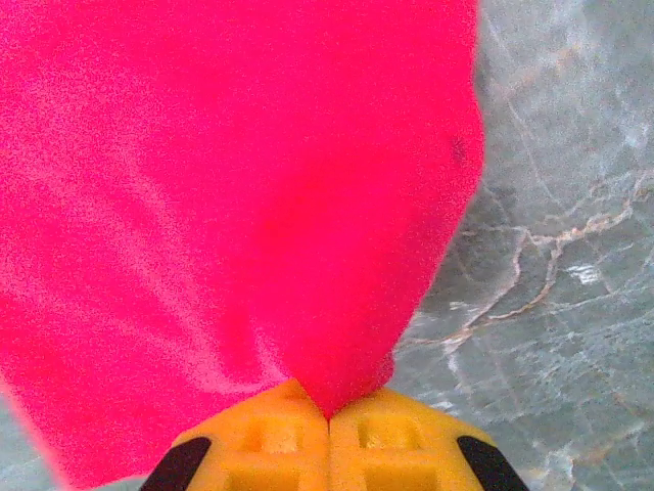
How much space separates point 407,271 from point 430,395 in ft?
0.145

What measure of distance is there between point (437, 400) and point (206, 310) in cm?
7.6

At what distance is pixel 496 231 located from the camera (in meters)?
0.103

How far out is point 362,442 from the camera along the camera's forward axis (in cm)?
7.0

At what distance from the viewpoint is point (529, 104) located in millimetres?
92

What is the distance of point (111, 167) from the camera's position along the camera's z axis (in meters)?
0.117

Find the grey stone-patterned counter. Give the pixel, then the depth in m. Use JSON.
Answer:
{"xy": [557, 257], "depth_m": 0.101}

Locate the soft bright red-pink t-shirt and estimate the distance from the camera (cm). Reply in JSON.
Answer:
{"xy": [236, 184], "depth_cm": 11.1}

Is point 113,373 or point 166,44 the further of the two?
point 113,373

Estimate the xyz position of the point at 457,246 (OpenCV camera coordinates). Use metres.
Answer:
(0.033, 0.001, 0.106)

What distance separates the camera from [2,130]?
0.390 ft

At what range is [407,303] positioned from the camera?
0.107 metres

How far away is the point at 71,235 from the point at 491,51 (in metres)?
0.131

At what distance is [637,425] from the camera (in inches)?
4.36

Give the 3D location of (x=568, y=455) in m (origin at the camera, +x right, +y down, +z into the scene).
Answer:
(0.071, 0.064, 0.118)

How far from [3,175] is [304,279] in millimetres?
100

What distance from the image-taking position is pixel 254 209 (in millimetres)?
111

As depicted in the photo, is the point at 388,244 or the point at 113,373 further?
the point at 113,373

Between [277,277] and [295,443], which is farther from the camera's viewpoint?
[277,277]
